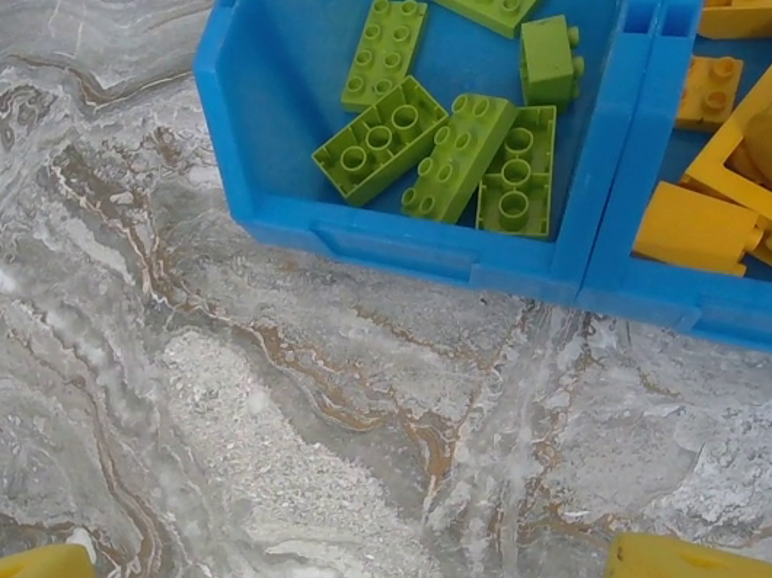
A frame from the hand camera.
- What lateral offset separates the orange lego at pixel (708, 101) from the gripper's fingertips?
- 16.4 cm right
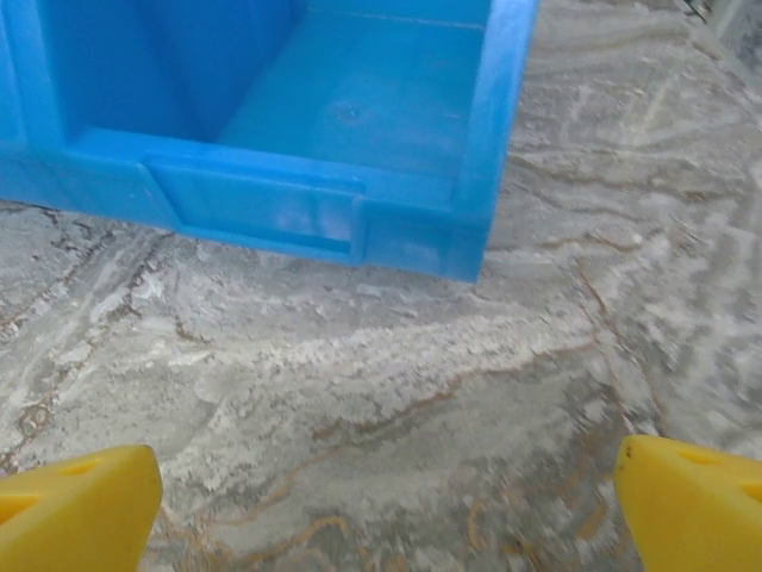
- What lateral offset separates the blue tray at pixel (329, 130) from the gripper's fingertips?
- 2.8 cm left
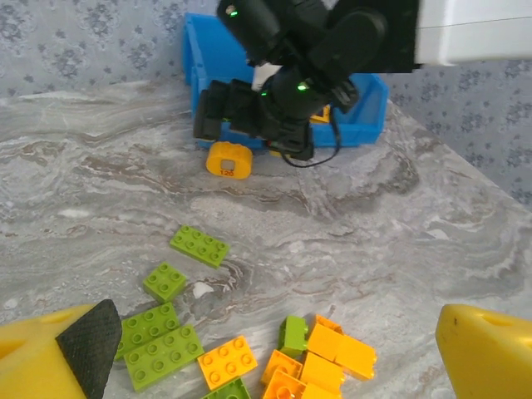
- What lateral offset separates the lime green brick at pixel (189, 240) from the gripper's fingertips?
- 10.0 cm left
